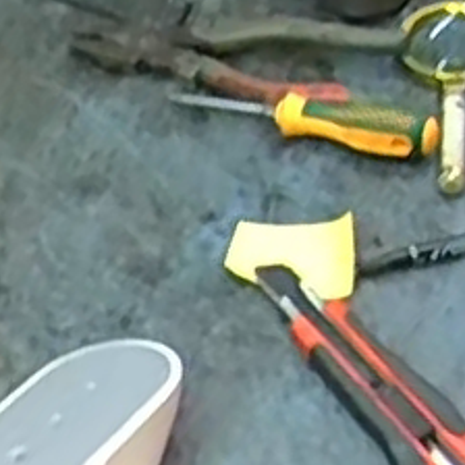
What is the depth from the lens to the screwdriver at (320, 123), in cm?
67.2
